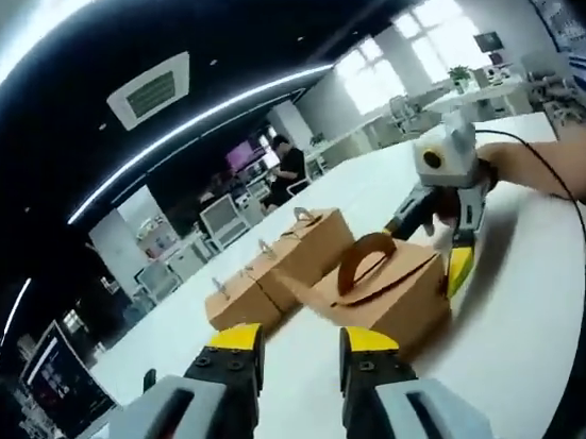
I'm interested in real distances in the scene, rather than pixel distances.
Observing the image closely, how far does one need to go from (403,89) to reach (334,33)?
1802mm

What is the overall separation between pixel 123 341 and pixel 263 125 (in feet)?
19.272

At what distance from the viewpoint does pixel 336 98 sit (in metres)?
4.993

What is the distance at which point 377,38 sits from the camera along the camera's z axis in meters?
3.294

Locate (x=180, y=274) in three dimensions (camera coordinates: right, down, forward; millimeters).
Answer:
(-1554, 752, 2753)

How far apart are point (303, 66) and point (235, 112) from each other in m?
1.837

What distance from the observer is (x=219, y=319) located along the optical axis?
0.297m

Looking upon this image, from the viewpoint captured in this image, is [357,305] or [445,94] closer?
[357,305]

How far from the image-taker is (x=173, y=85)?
1937mm

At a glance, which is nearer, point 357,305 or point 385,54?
point 357,305

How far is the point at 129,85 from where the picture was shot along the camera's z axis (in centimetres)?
138.1

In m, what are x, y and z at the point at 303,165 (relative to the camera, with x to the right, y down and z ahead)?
(0.122, -0.627, 2.551)

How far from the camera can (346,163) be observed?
122.3cm

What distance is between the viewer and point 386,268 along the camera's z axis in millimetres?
184

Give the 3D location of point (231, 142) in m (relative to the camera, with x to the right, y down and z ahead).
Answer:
(-1.527, -1.896, 5.199)

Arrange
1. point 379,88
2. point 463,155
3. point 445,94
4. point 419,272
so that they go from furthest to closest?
point 379,88, point 445,94, point 463,155, point 419,272

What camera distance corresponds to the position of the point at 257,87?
143.27 inches

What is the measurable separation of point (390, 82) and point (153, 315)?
519.1 cm

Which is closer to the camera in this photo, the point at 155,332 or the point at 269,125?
the point at 155,332

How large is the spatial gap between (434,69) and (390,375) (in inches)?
190.47

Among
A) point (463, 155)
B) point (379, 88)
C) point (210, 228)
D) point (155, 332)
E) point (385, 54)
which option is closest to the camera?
point (463, 155)

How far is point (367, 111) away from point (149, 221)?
16.705ft

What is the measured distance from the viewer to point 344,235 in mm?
409
